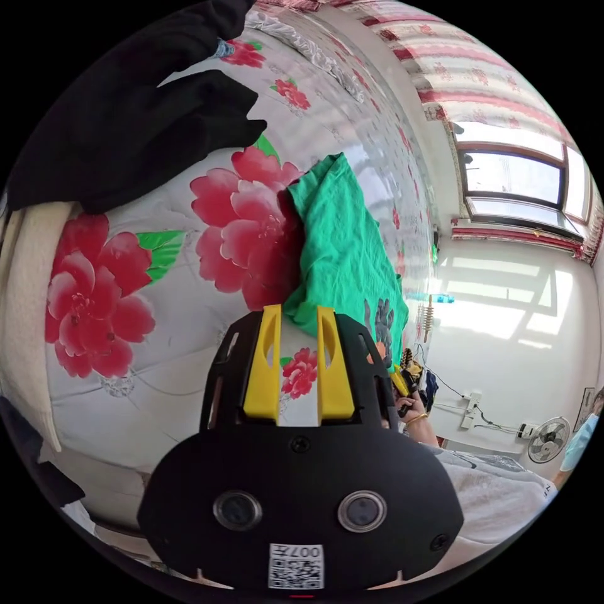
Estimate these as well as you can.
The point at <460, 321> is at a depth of 132.6 cm.
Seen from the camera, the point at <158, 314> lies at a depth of 11.6 cm.
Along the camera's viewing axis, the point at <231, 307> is 16.2 cm out.
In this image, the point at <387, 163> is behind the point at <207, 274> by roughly 31.4 cm.
